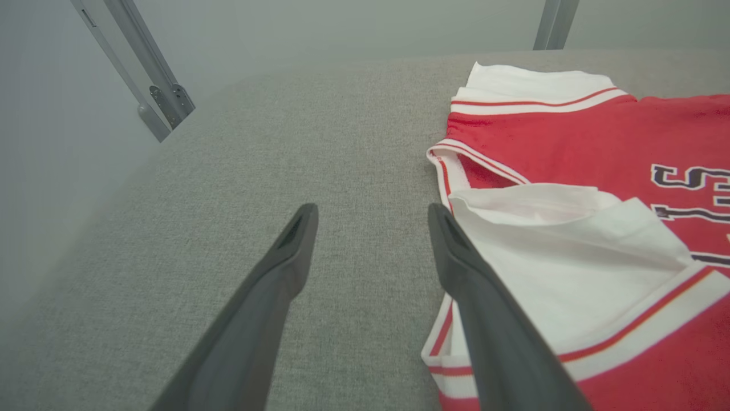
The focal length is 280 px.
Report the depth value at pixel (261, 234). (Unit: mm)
Somewhere near 205 mm.
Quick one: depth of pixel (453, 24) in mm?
It's 640 mm away.
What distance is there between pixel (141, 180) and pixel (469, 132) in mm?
My estimate is 329 mm.
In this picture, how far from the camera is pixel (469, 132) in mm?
Estimated at 243 mm.
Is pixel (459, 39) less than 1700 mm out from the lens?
Yep.
